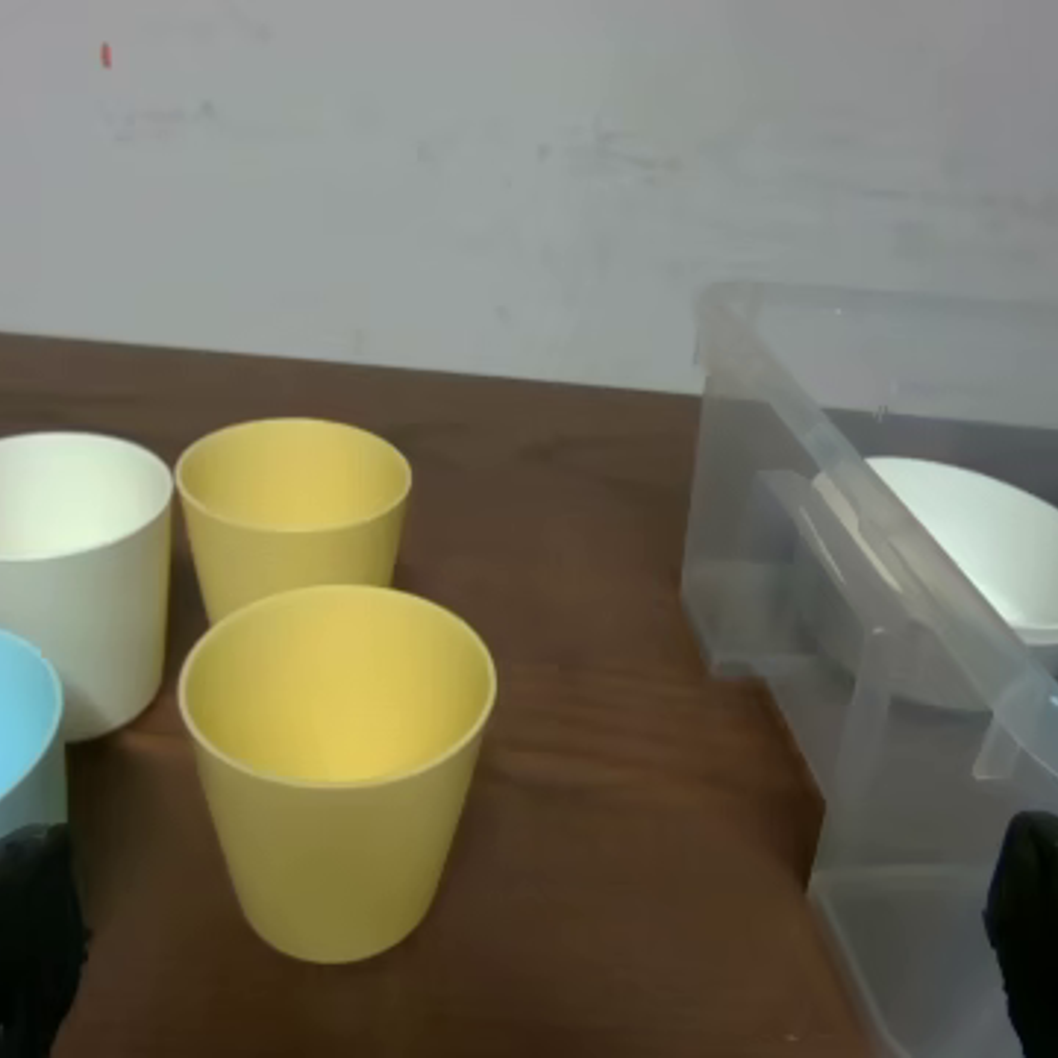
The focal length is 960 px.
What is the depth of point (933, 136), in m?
0.534
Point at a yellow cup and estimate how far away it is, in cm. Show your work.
Pixel: (339, 680)
Edge pixels: (310, 589), (405, 932)
Span in pixels = sqrt((405 - 310)^2 + (932 - 589)^2) = 356 px
Real span ≈ 9.7 cm
Distance = focal length * real span / span in pixels = 960 * 9.7 / 356 = 26.2 cm
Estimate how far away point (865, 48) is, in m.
0.510
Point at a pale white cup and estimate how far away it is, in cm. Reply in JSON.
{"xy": [36, 509], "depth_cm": 32.5}
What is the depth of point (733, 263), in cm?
57.1
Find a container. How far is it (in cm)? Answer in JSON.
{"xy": [1024, 392], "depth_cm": 40.1}
